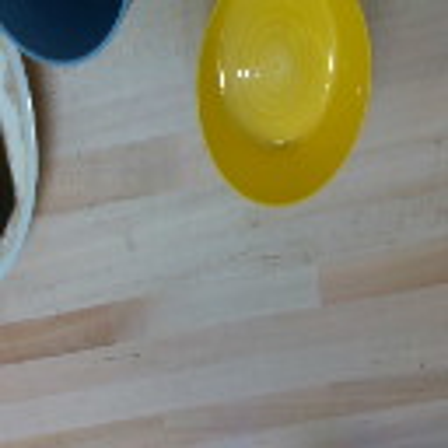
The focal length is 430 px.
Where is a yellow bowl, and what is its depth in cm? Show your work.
Position in the image: (285, 85)
Endpoints: (201, 103), (365, 103)
Apparent span = 365 - 201 = 164 px
Real span ≈ 11.3 cm
Distance = focal length · real span / apparent span = 430 · 11.3 / 164 = 29.6 cm
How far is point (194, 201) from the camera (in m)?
0.347
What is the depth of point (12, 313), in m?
0.382
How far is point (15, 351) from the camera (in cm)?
39.4
